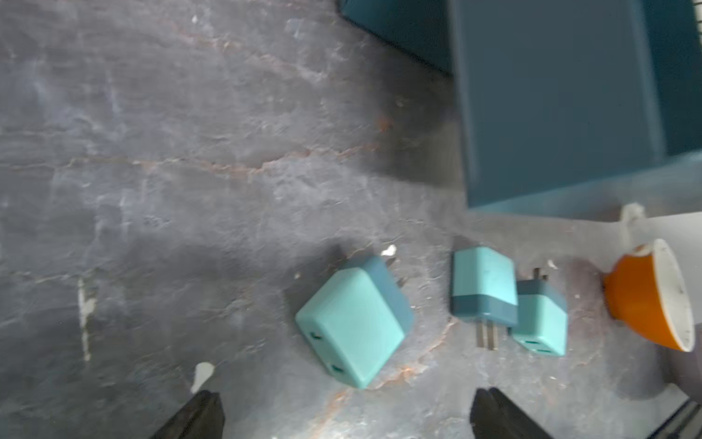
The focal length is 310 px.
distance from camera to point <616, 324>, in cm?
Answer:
Approx. 38.9 centimeters
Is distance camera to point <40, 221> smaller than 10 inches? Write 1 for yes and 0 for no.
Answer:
1
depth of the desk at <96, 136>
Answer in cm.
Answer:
Approx. 11.8 centimeters
